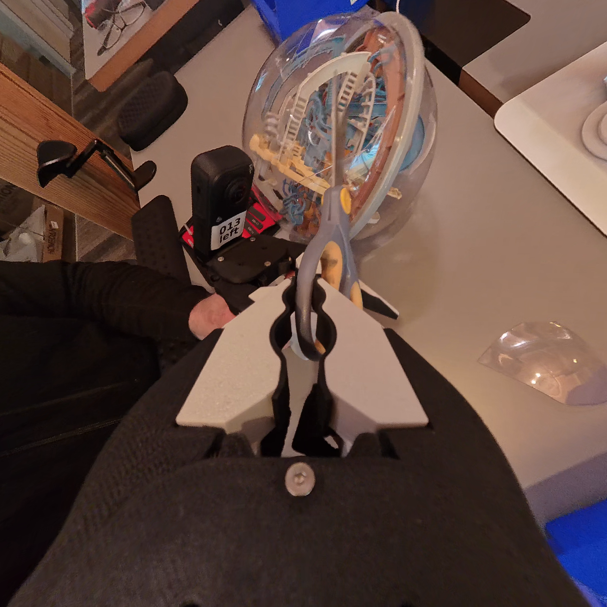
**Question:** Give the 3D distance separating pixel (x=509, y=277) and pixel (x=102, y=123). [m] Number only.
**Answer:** 3.597

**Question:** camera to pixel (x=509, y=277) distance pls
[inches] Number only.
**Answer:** 10.9

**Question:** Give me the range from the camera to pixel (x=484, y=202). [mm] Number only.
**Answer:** 305

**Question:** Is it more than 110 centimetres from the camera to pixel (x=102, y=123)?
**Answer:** yep

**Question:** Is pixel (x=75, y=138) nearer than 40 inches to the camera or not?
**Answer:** yep

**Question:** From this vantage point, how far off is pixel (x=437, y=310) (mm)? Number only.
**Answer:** 296

